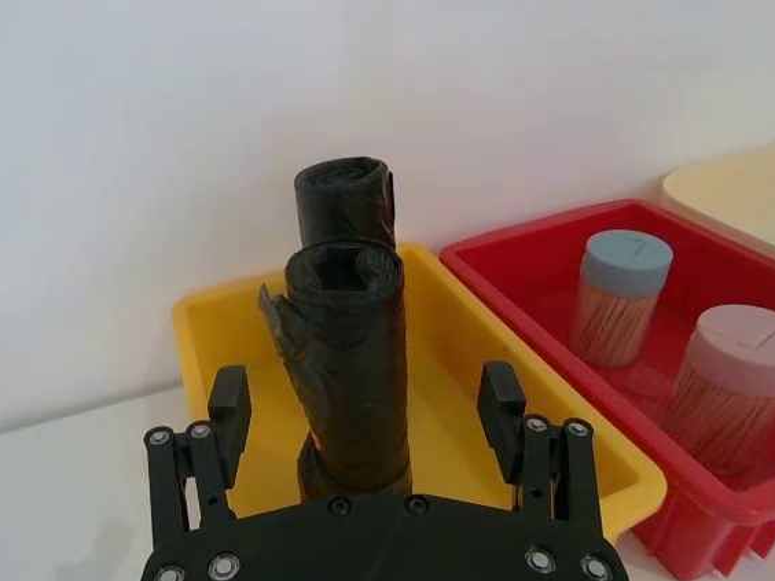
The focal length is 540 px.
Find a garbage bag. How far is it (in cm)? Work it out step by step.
Location: (349, 357)
Opposite edges: (287, 371), (405, 367)
Size in the image = √((405 − 287)² + (371 − 367)²) = 118 px
Actual size ≈ 4.3 cm
Distance from the camera = focal length × actual size ÷ size in the image = 540 × 4.3 ÷ 118 = 19.7 cm
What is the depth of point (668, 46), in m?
0.387
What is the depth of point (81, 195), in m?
0.288
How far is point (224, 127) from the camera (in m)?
0.300
